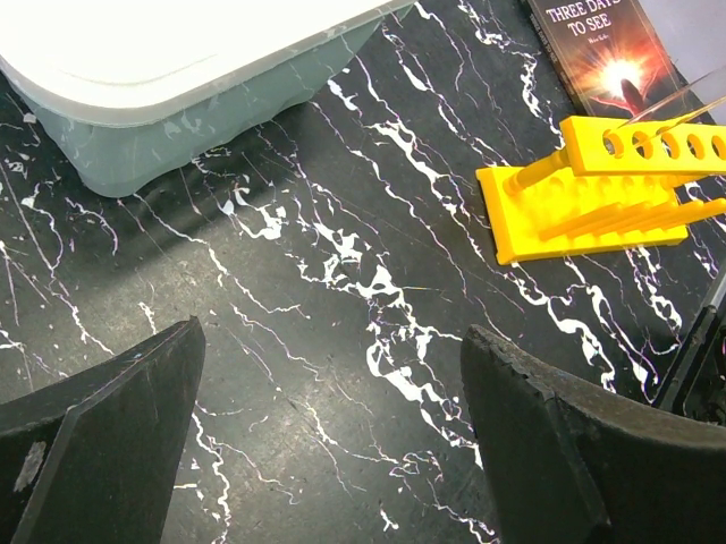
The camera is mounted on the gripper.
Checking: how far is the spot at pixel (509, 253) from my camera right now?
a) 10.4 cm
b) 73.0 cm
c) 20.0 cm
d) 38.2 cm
d) 38.2 cm
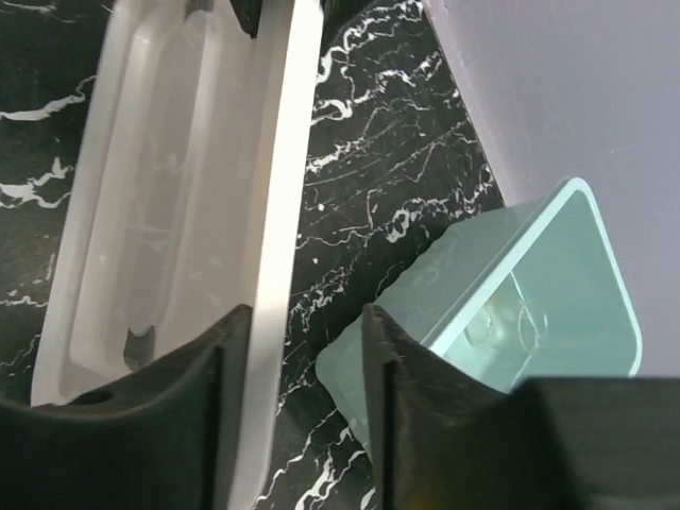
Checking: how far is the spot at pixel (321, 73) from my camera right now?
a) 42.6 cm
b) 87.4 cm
a) 42.6 cm
